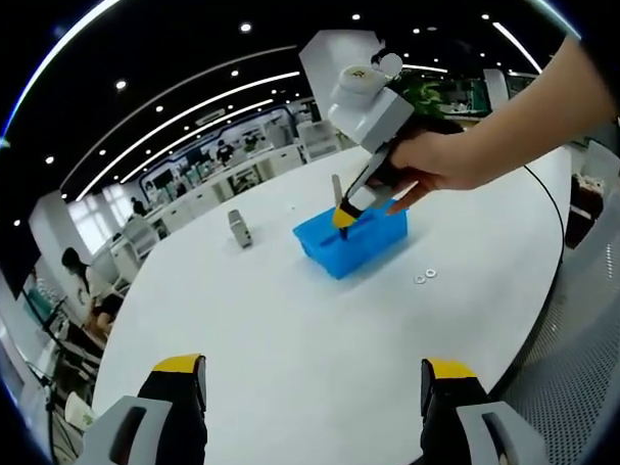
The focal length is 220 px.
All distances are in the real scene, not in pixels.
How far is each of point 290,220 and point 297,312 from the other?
1.000 ft

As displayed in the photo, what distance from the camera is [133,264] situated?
2.221 metres

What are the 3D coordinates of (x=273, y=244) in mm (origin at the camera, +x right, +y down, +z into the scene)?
(-80, 26, 466)

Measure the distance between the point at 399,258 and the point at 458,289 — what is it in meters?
0.104

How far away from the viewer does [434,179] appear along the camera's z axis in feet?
0.643

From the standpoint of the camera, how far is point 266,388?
0.188 metres

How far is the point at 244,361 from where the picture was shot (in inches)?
8.98

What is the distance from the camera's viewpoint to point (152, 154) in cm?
425.6

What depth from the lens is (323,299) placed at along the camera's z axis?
0.923 feet

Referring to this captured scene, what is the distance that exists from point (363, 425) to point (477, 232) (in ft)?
1.083

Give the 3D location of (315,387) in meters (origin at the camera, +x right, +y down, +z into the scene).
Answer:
(0.004, 0.155, 0.176)

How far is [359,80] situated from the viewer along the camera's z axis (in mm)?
147

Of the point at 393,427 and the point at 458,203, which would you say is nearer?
the point at 393,427

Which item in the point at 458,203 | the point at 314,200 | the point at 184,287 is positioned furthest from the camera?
the point at 314,200

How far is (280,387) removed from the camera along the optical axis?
0.185 meters

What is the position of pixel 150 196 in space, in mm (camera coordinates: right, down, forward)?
(-4176, -1053, 4492)

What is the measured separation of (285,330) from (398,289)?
155 millimetres

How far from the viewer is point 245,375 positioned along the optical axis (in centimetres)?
20.8

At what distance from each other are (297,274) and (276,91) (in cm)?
553.5

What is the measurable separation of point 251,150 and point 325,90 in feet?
8.510

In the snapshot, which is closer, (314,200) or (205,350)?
(205,350)

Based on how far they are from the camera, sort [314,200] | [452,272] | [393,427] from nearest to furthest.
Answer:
1. [393,427]
2. [452,272]
3. [314,200]

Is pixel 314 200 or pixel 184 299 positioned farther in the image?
pixel 314 200
